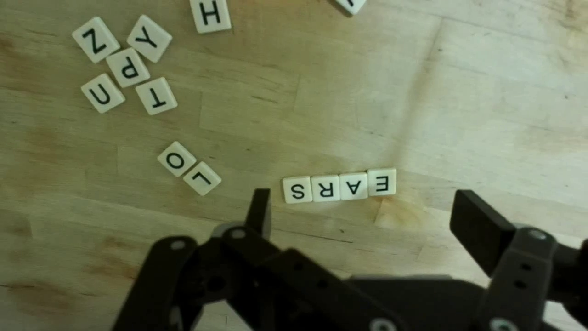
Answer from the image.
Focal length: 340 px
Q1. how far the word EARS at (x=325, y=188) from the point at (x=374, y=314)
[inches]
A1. roughly 6.1 in

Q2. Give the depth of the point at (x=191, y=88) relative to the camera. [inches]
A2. roughly 8.0 in

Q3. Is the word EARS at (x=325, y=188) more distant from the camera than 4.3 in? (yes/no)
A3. yes

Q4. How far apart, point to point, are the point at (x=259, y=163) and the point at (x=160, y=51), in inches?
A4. roughly 3.5 in

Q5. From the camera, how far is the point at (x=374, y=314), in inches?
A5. roughly 2.8 in

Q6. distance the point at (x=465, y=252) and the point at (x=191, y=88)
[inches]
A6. roughly 8.8 in

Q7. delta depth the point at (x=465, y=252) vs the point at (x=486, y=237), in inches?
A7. roughly 4.8 in

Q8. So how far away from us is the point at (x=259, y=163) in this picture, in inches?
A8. roughly 8.8 in

